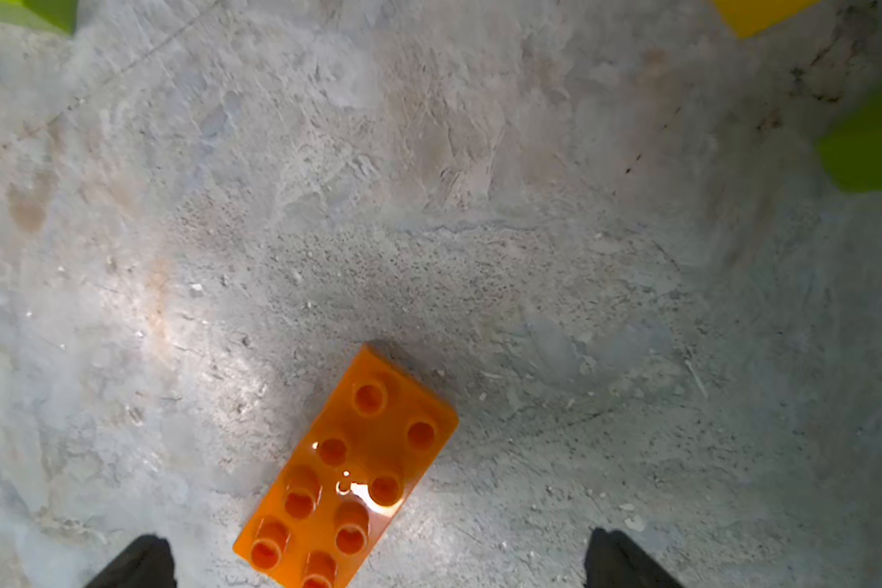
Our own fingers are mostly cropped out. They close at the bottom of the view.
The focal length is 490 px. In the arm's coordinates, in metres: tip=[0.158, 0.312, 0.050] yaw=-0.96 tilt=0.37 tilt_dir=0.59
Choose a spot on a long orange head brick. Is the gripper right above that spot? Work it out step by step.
Long orange head brick: at (383, 426)
Spot straight below the gripper: (371, 477)
Offset right in the picture ~ 0.004 m
Offset up in the picture ~ 0.012 m
Picture right, in the arm's axes = (cos(yaw), sin(yaw)) = (cos(-0.96), sin(-0.96)) = (0.574, -0.819)
Picture up, in the arm's axes = (-sin(yaw), cos(yaw)) = (0.819, 0.574)
Move = offset right * picture right + offset up * picture up = 0.004 * (0.574, -0.819) + 0.012 * (0.819, 0.574) = (0.012, 0.004) m
Goal = tip + move = (0.158, 0.312) + (0.012, 0.004) = (0.170, 0.316) m
Distance to move = sqrt(0.012**2 + 0.004**2) = 0.013 m
Lined up (within 0.02 m)? 0.013 < 0.02, so yes
